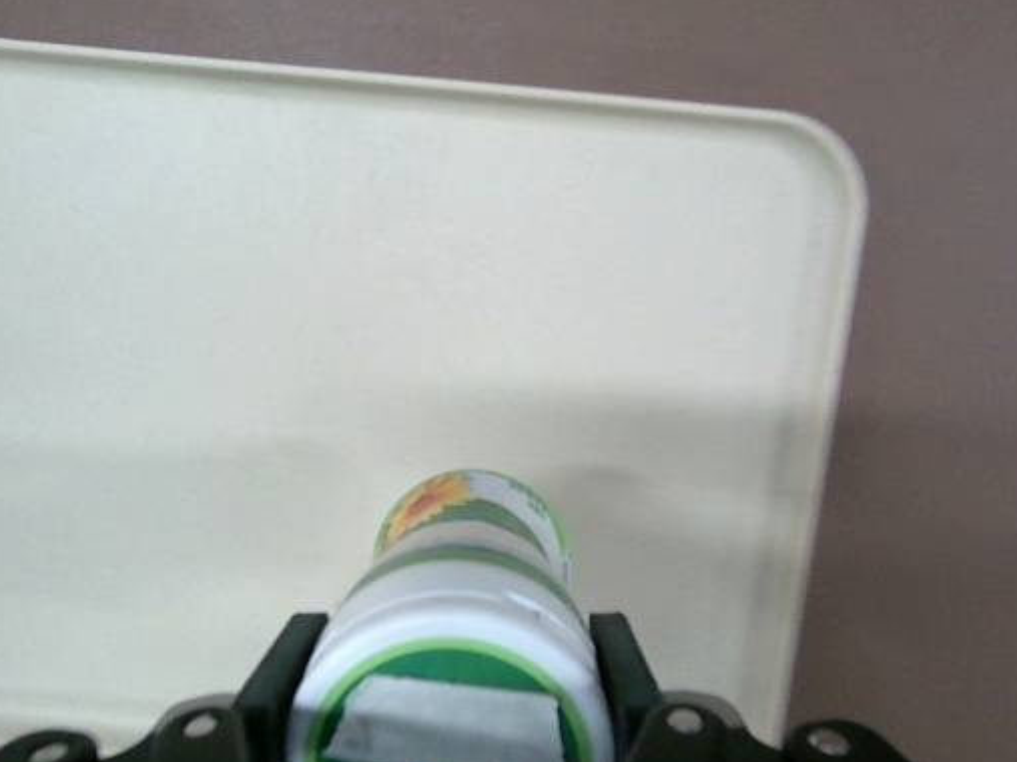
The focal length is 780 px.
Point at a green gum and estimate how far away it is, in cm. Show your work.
Position in the image: (456, 664)
Edges: (309, 661), (596, 661)
Apparent span = 596 - 309 = 287 px
Real span ≈ 4.6 cm
Distance from the camera = focal length × real span / apparent span = 780 × 4.6 / 287 = 12.5 cm
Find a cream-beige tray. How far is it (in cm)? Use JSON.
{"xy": [161, 293], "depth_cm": 28.7}
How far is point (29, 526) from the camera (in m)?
0.30
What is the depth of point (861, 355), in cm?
29.0
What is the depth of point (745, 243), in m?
0.28
